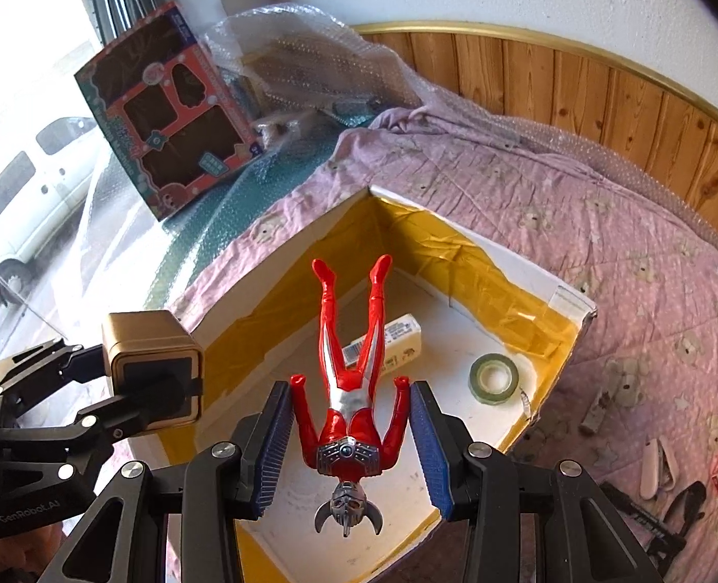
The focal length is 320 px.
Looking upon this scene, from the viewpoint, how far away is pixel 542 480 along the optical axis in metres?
0.061

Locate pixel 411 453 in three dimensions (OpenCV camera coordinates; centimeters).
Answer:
(4.6, 13.9, 24.5)

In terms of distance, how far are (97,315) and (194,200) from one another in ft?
1.057

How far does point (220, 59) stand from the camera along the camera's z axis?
1.809ft

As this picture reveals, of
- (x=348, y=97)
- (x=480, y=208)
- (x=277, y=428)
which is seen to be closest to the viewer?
(x=277, y=428)

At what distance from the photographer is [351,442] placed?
9.9 centimetres

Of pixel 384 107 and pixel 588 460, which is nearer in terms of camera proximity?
pixel 588 460

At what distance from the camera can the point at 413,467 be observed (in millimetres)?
237

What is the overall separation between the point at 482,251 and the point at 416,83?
0.422 meters

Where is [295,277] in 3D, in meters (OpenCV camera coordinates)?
(-0.057, -0.013, 0.286)

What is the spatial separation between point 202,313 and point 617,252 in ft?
1.871

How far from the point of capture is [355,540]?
205mm

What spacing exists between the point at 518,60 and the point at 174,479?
0.606 meters

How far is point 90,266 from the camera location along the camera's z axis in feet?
1.962

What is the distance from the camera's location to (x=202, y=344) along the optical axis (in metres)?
0.243

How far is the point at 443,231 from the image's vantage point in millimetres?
246

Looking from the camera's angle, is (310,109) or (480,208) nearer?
(480,208)

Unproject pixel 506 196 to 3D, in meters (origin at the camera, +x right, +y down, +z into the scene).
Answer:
(0.217, -0.142, 0.416)

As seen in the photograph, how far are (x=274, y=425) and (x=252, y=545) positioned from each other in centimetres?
20.7

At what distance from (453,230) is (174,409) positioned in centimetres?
22.1

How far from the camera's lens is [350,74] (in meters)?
0.552

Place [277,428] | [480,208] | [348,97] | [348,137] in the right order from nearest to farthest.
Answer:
[277,428]
[480,208]
[348,137]
[348,97]

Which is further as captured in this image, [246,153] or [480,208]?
[246,153]
